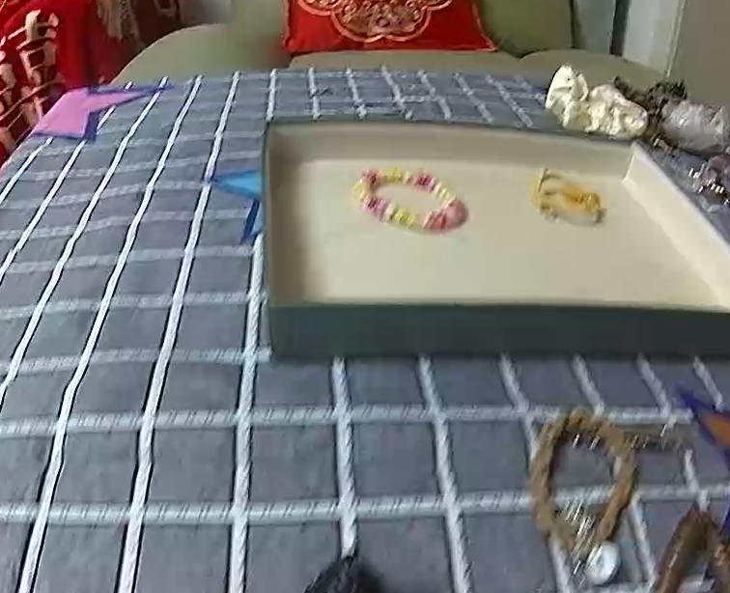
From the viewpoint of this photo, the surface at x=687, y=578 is 19 centimetres away.
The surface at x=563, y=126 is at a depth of 54 centimetres.
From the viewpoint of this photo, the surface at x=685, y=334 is 28 centimetres away.
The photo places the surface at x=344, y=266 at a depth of 32 centimetres.
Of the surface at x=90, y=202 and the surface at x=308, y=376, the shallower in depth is the surface at x=308, y=376.
